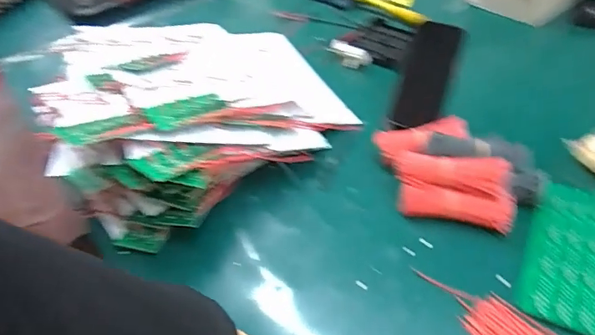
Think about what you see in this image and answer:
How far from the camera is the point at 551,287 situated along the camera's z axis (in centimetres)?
45.4

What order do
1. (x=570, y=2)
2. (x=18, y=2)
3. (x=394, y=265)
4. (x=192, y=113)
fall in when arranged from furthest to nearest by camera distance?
(x=18, y=2) > (x=570, y=2) > (x=192, y=113) > (x=394, y=265)

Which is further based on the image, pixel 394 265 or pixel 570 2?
pixel 570 2

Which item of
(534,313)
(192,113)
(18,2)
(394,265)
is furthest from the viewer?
(18,2)

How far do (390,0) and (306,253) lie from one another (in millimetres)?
658

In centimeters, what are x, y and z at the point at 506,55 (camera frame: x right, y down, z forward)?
(41.9, -22.4, 91.1)

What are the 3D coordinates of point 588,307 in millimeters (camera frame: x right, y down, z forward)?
(278, 133, 436)

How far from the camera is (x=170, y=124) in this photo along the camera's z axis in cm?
54.3

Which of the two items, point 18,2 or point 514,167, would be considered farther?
point 18,2

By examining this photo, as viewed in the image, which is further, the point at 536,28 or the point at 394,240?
the point at 536,28

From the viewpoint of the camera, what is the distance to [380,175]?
1.934 ft

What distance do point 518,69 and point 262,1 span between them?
1.838 feet

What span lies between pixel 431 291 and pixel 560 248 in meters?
0.149

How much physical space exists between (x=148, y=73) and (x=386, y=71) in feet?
1.234

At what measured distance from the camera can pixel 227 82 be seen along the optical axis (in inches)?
26.25

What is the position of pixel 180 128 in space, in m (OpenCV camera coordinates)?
(-0.134, -0.046, 0.547)

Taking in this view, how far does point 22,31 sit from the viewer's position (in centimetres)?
106.0

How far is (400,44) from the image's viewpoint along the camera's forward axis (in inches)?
33.12

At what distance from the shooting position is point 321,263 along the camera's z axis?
1.685 feet

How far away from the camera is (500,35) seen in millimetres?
902

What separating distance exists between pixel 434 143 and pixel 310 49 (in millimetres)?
406

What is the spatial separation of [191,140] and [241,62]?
227 mm

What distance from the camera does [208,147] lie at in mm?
548
